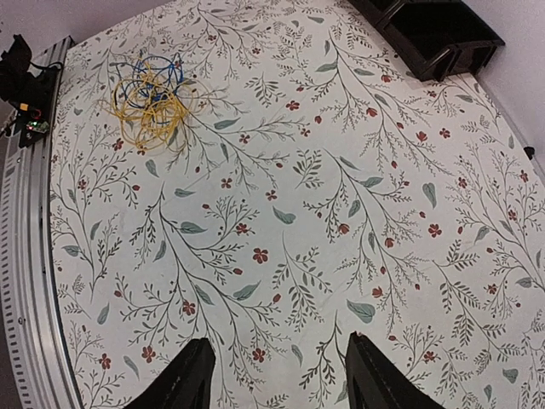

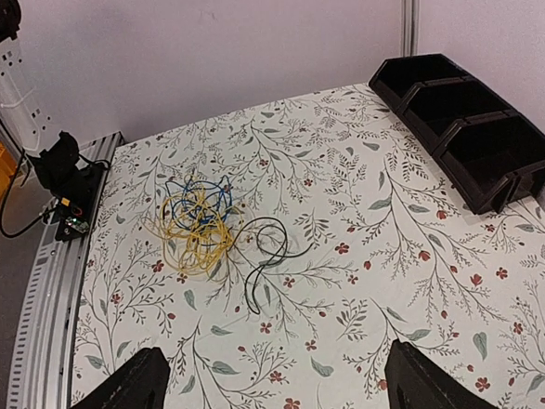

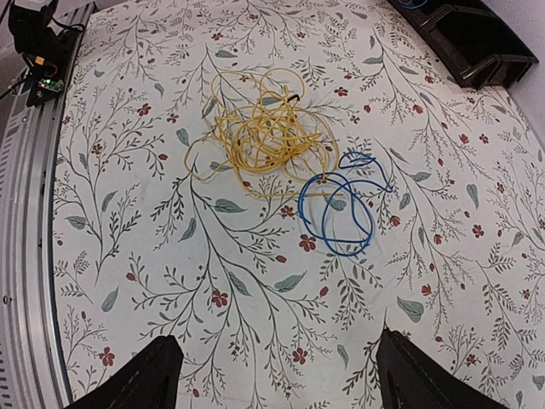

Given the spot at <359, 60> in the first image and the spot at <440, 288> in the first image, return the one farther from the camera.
That would be the spot at <359, 60> in the first image.
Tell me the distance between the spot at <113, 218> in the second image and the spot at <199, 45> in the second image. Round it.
It's about 39 centimetres.
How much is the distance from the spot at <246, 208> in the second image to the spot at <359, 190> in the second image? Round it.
roughly 17 centimetres
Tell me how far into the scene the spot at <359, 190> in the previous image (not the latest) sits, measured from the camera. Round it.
45 centimetres or so.
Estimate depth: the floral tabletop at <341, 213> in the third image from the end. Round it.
Roughly 31 centimetres.
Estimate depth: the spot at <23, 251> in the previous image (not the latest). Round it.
Estimated at 48 centimetres.
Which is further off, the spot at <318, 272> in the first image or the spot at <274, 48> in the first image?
My answer is the spot at <274, 48> in the first image.
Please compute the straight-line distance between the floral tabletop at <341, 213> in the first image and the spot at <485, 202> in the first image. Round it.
Roughly 20 centimetres in a straight line.
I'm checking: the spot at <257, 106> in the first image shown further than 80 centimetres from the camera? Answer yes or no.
No.
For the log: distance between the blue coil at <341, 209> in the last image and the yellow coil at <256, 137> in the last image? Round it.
Around 12 centimetres, point to point.
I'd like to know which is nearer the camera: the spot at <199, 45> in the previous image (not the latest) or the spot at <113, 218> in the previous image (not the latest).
Pretty sure it's the spot at <113, 218> in the previous image (not the latest).
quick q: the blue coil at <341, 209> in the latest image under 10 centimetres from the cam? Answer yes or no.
No.
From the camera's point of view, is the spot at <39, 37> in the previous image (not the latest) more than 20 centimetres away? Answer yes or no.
Yes.
